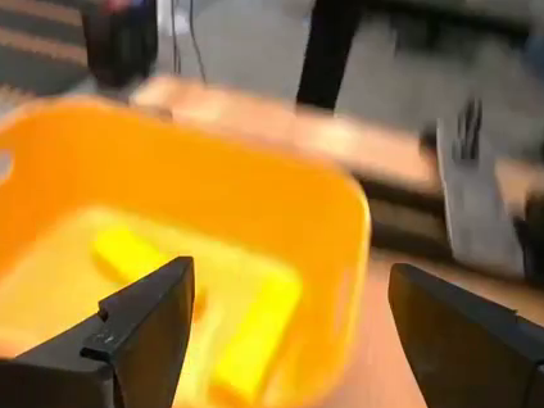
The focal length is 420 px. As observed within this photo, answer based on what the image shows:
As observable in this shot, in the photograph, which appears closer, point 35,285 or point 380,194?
point 35,285

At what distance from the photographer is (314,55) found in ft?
2.754

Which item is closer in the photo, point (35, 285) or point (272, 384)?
point (272, 384)

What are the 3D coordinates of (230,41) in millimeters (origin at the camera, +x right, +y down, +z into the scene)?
(-260, -1005, 2578)

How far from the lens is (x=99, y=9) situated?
6.021 feet

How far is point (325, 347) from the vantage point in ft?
0.606

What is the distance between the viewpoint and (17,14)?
2655 mm

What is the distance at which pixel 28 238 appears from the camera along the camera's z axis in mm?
251

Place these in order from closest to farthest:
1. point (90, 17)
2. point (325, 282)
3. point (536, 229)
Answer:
point (325, 282), point (536, 229), point (90, 17)

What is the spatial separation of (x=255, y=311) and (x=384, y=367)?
0.081 meters

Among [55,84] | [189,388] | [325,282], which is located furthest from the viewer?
[55,84]

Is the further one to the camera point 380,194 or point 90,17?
point 90,17

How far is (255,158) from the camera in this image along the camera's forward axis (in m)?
0.240

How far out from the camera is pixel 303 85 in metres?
0.887

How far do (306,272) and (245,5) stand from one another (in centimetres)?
326.7

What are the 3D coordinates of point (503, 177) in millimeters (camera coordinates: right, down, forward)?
(193, -22, 349)

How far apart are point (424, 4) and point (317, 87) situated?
249 millimetres

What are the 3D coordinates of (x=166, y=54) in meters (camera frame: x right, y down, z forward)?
(-0.608, -0.857, 2.378)

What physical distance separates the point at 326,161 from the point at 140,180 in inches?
6.35

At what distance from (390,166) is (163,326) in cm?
31.7

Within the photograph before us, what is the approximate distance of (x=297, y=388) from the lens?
0.202 m

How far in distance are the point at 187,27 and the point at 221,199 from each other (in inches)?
106.09

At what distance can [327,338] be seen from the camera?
186mm
